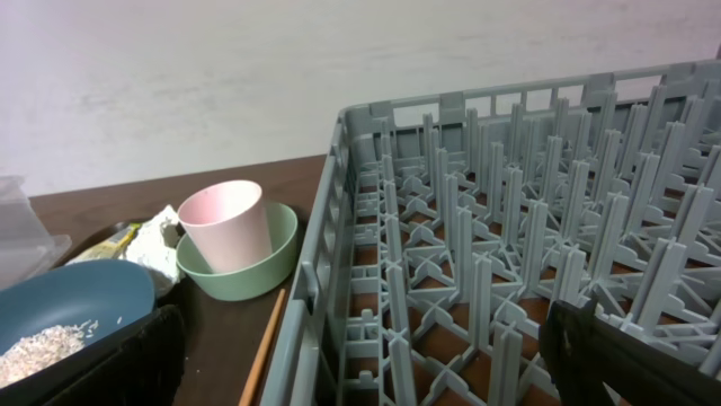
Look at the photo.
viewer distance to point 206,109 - 59 cm
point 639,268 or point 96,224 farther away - Point 96,224
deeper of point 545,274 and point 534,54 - Point 534,54
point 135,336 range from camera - 8 cm
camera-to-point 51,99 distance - 58 cm
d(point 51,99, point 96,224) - 23 cm
